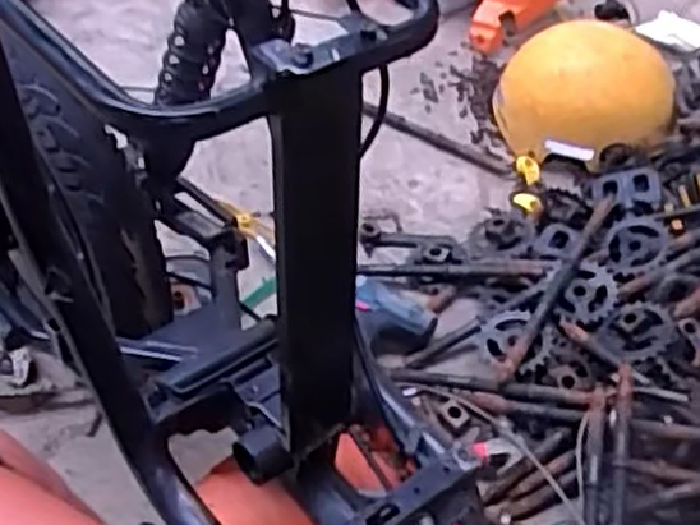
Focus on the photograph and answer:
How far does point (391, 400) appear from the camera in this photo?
0.780 meters

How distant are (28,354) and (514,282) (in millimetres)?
562

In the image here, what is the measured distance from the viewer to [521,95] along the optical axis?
131.0 cm

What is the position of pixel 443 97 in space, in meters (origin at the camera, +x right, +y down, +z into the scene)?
(0.139, -0.244, 1.423)

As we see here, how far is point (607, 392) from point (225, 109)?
669 mm

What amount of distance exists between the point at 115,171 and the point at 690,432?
61.5 centimetres

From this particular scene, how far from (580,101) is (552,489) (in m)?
0.538

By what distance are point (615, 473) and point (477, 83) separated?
26.57 inches

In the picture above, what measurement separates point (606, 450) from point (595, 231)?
0.903 ft

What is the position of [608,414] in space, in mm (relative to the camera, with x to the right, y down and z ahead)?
(265, 156, 992)

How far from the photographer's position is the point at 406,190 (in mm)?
1283

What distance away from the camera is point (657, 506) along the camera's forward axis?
0.961 metres

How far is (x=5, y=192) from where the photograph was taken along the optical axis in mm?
619

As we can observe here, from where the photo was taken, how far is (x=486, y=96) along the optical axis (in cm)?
141.5

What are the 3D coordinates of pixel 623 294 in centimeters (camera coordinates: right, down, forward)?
(31.2, 3.6, 110.1)

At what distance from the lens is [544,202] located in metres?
1.220

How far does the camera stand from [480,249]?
1180mm

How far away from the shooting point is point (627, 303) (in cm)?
108.6
